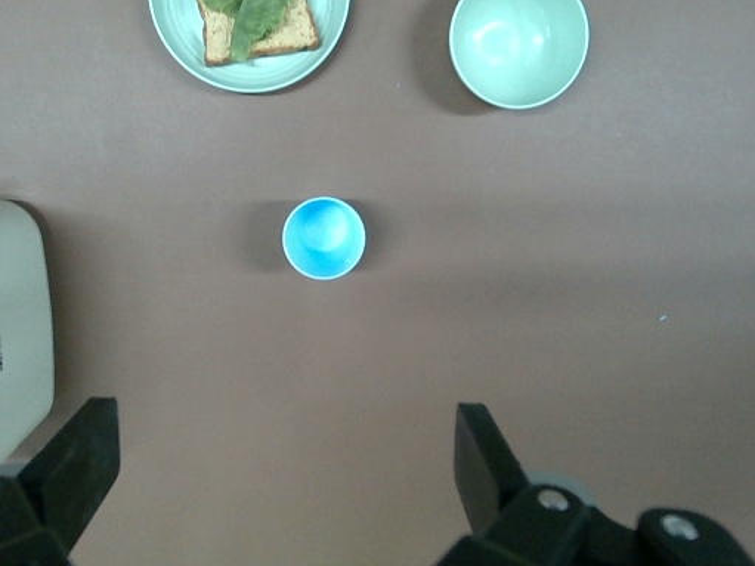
**What move in the plane normal to the approach direction makes the tool tip face the blue cup near (324, 232) head-on? Report lengths in centimeters. Answer in JSON. Positive means right and up.**
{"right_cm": 1.0, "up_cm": 0.7}

**Still short of the blue cup near (324, 232) after the jaws advance 20 cm straight ahead? Answer in JSON.**
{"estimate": true}

